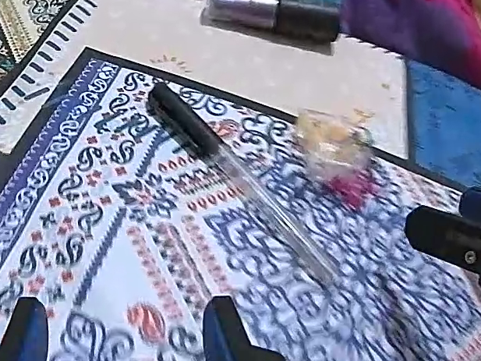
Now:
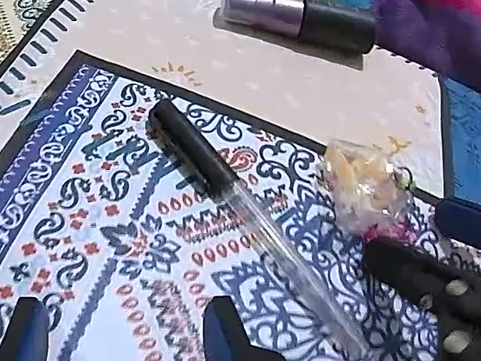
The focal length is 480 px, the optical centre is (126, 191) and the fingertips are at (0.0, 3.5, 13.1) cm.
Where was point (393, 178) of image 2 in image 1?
[353, 137]
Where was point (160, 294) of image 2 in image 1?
[162, 233]
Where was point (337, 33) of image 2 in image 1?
[307, 24]
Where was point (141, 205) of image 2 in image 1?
[144, 166]
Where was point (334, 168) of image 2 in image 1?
[304, 134]
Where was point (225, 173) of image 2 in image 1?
[213, 140]
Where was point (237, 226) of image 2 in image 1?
[225, 181]
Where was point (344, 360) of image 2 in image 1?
[319, 286]
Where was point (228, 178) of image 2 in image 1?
[216, 143]
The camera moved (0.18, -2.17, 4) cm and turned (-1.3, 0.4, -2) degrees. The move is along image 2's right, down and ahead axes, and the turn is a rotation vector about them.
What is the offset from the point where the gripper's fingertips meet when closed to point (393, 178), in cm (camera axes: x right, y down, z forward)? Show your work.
Same point in image 1: (353, 137)
Lens distortion: too large to triangulate
Depth by eye ≈ 17.3 cm
Right of the camera ≈ 10.8 cm
Down from the camera ≈ -0.5 cm
Offset = (right, down, depth) - fingertips = (10.8, -0.5, 17.3) - (0.0, 3.5, 13.1) = (10.8, -4.0, 4.2) cm
Is that point where the fingertips would close? no
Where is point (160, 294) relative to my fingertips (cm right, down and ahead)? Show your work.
Same point in image 1: (162, 233)
Lens distortion: small
Without the rotation = (162, 233) rotated by (1.3, -0.4, 2) degrees = (157, 223)
Parallax in y = 223 - 294 = -71 px
Pixels from centre = 223 - 191 = 32 px
Depth = (focal length * move down - pixels from centre * move ahead) / parallax = (480 * (-2.17) - 32 * 4) / (-71) = (-1041.6 - 128) / (-71) = -1169.6 / (-71) = 16.5 cm
Right of the camera = (x - centre x) * depth / focal length = (160 - 126) * 16.5 / 480 = 1.2 cm
Down from the camera = (y - centre y) * depth / focal length = (294 - 191) * 16.5 / 480 = 3.5 cm
Offset = (right, down, depth) - fingertips = (1.2, 3.5, 16.5) - (0.0, 3.5, 13.1) = (1.2, 0.0, 3.4) cm
Is that point where the fingertips would close? no
